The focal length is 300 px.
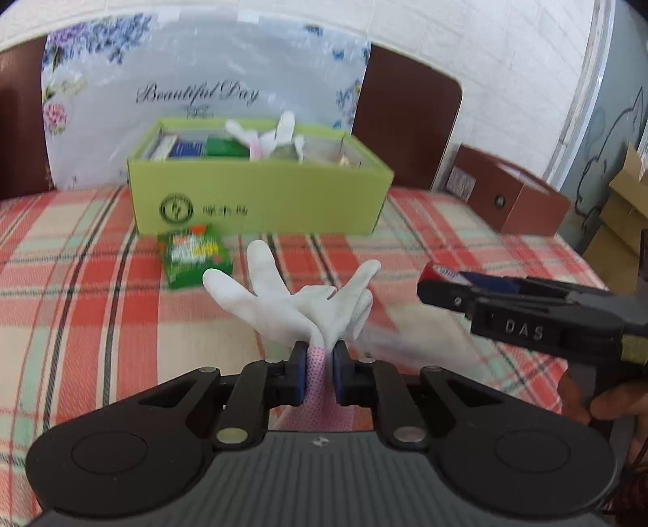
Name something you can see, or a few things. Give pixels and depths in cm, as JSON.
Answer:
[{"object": "small green packet", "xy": [195, 256], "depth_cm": 24.9}, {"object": "floral board", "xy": [195, 89], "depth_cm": 32.1}, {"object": "white glove", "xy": [292, 304], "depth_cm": 16.1}, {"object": "brown box", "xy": [510, 195], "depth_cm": 44.2}, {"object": "green open box", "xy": [259, 199], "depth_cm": 29.1}]

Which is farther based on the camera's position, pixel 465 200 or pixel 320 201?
pixel 465 200

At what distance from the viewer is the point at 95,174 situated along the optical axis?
13.29 inches

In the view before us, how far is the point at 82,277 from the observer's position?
217mm

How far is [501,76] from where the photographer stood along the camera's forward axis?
45.2cm

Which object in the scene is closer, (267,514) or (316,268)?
(267,514)

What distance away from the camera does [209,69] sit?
0.309 m

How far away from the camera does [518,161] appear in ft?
2.073

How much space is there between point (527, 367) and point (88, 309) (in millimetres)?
431

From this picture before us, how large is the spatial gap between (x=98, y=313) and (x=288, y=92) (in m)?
0.362

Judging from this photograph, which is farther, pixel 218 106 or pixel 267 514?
pixel 218 106

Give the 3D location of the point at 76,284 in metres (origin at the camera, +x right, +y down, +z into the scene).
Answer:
(-0.224, 0.009, 0.210)

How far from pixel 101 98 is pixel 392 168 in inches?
19.31

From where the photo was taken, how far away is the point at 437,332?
0.275 m

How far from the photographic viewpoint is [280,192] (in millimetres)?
293

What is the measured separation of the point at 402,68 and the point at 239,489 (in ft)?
1.723

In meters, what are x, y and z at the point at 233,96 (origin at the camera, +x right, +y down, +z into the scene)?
(-0.119, -0.242, 0.347)

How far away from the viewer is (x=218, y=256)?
255 millimetres
